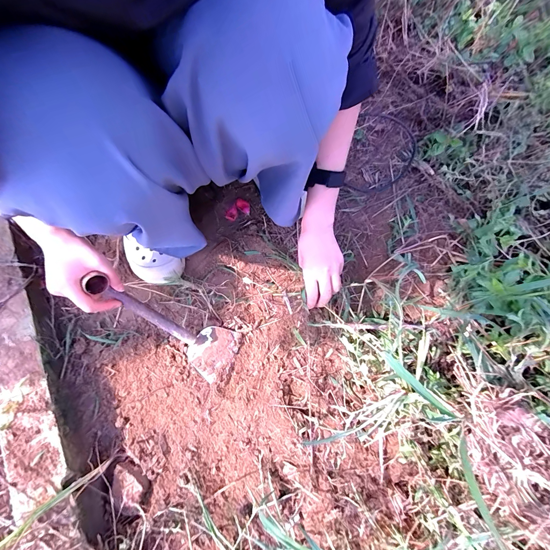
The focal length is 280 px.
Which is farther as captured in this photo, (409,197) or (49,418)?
(409,197)

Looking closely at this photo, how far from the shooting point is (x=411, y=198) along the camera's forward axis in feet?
1.88

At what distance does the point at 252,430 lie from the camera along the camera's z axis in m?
0.48

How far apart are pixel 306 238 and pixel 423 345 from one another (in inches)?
8.59

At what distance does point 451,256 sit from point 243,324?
400 millimetres

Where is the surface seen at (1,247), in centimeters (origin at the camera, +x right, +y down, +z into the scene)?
(-48.2, -4.8, 49.2)

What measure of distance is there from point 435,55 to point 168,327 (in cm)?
73.7

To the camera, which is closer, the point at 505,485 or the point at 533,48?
the point at 505,485

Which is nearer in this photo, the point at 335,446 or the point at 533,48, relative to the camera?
the point at 335,446

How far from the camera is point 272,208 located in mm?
453

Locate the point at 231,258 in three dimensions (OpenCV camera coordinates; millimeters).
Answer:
(-87, -33, 564)

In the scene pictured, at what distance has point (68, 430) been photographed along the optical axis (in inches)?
17.73

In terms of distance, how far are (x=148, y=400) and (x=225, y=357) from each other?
0.16m

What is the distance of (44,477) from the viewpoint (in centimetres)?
41.9

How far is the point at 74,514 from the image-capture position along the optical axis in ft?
1.34

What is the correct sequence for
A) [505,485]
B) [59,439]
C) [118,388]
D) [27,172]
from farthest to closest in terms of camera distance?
[118,388] → [59,439] → [505,485] → [27,172]

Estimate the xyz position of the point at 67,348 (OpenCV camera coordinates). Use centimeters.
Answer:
(-36.8, 13.0, 49.6)

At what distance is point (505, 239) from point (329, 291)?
10.49 inches

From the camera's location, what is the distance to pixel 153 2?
0.16 meters

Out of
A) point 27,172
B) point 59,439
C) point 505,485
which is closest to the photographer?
point 27,172

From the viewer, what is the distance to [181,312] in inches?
21.45

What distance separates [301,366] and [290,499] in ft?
0.69

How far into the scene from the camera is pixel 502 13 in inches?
21.75
